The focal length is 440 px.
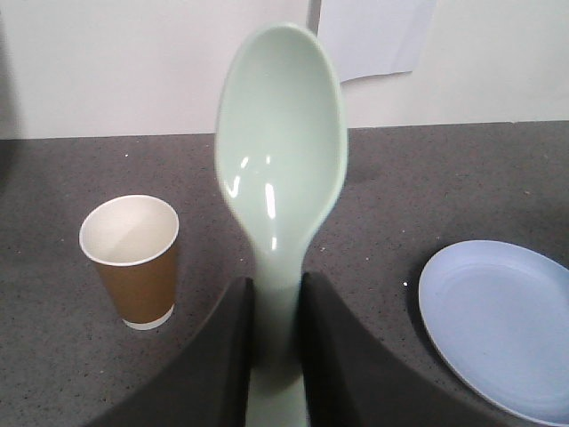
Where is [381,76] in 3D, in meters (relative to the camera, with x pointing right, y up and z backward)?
(0.171, 0.191, -0.707)

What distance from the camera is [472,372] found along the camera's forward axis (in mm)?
434

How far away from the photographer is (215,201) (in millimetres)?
605

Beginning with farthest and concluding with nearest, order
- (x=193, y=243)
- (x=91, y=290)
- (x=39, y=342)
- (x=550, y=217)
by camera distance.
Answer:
(x=550, y=217)
(x=193, y=243)
(x=91, y=290)
(x=39, y=342)

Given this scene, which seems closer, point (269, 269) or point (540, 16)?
point (269, 269)

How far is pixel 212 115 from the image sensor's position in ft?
2.30

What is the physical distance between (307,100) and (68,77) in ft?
1.96

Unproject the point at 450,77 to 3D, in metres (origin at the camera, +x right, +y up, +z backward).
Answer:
(0.289, 0.195, -0.728)

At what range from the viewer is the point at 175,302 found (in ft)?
1.58

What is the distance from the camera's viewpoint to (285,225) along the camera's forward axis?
0.382 feet

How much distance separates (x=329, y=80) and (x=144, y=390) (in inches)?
3.86

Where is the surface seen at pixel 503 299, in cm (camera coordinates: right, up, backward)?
(26.2, -12.0, -50.8)

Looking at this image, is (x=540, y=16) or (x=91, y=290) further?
(x=540, y=16)

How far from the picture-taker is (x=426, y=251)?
566 millimetres

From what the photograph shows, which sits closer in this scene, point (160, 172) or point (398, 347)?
point (398, 347)

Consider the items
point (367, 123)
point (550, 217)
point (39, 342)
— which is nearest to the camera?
point (39, 342)

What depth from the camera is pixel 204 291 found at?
1.630ft

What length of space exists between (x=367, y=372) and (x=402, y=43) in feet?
2.19

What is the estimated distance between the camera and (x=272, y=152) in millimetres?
125

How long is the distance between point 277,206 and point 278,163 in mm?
13

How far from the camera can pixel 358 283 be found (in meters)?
0.52

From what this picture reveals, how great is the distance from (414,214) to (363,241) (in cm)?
9.8

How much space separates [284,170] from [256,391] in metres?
0.06
